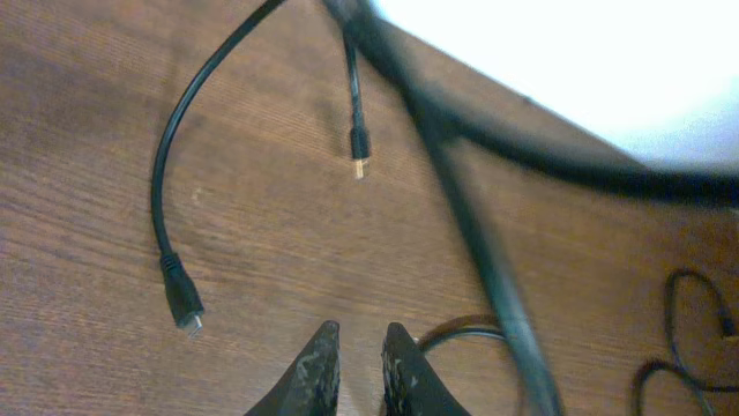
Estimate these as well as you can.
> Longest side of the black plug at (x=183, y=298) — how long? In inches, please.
Roughly 1.9 inches
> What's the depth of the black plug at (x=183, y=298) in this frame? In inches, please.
Roughly 8.2 inches
